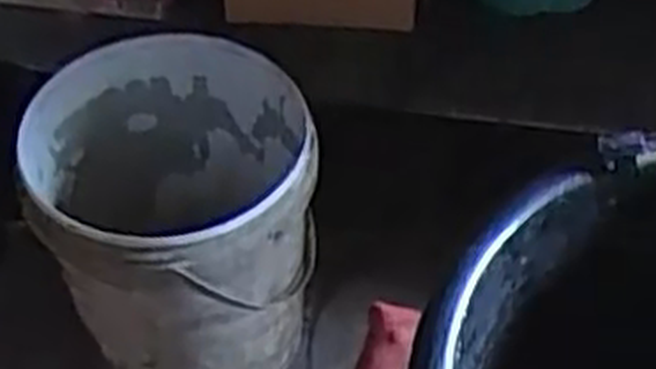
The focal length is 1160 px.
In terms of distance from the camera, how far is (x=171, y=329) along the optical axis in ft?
4.279

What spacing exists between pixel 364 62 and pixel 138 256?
1.365ft

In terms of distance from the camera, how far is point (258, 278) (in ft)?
4.057

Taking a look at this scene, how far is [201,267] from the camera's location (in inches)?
46.55

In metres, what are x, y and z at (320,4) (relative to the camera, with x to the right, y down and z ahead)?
(-0.009, -0.220, 1.428)

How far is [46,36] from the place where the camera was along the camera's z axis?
57.46 inches

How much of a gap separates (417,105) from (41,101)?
17.52 inches

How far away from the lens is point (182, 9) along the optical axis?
4.620ft

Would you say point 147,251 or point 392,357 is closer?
point 392,357

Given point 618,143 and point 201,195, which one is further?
point 201,195

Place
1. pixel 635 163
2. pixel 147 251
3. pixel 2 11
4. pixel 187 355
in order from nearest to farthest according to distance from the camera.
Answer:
pixel 635 163, pixel 147 251, pixel 187 355, pixel 2 11

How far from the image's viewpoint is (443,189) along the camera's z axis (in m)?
1.451

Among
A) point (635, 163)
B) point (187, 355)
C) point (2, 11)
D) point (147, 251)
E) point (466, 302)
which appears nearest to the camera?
point (466, 302)

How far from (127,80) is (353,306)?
1.327 ft

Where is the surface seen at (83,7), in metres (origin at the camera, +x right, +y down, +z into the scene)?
(-0.289, -0.210, 1.427)

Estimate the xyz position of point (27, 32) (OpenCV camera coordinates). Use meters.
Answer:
(-0.362, -0.184, 1.461)

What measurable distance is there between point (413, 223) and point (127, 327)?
37.6 cm

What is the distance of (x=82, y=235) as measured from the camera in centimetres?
118.2

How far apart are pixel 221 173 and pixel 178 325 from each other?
0.243 metres

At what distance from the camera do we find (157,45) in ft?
4.442

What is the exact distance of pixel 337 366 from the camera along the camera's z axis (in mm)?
1479

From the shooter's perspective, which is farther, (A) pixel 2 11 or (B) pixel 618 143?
(A) pixel 2 11

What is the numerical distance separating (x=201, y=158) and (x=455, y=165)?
31.6 centimetres
